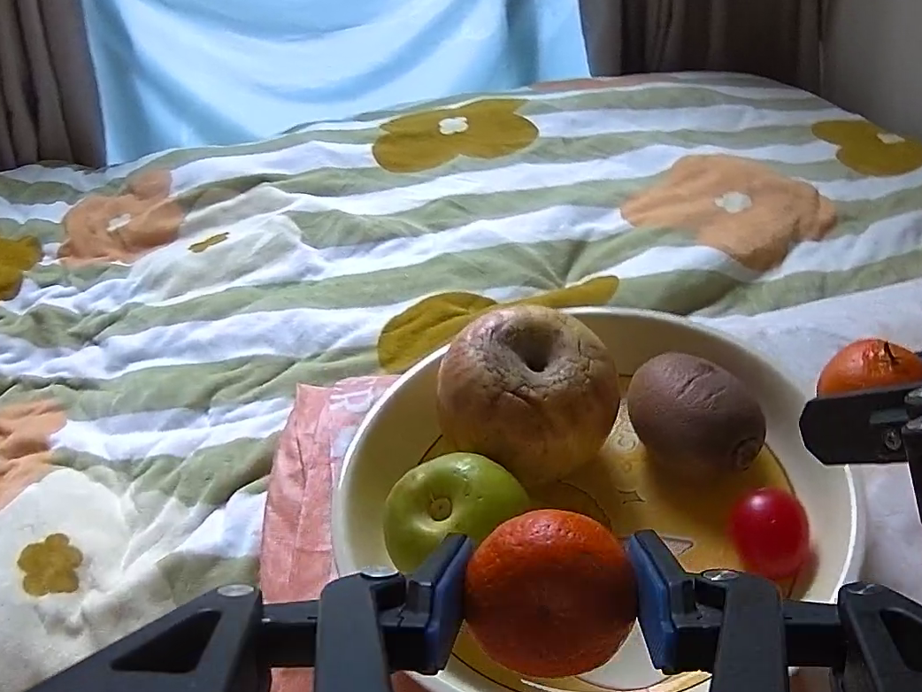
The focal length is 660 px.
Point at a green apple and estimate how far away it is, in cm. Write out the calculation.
Location: (453, 499)
Endpoints: (382, 530), (515, 477)
Apparent size = √((515 - 382)² + (530 - 477)²) = 143 px
Real size ≈ 4.8 cm
Distance = focal length × real size / apparent size = 660 × 4.8 / 143 = 22.2 cm
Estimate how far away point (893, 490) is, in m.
0.264
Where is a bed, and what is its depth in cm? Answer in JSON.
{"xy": [212, 280], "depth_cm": 76.2}
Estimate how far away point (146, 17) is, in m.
1.051
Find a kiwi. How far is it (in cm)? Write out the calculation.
Location: (696, 422)
Endpoints: (643, 445), (746, 385)
Apparent size = √((746 - 643)² + (445 - 385)²) = 119 px
Real size ≈ 4.9 cm
Distance = focal length × real size / apparent size = 660 × 4.9 / 119 = 27.2 cm
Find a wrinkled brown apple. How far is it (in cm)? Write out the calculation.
Location: (528, 391)
Endpoints: (447, 347), (610, 433)
Apparent size = √((610 - 447)² + (433 - 347)²) = 184 px
Real size ≈ 6.9 cm
Distance = focal length × real size / apparent size = 660 × 6.9 / 184 = 24.8 cm
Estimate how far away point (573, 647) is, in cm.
12.2
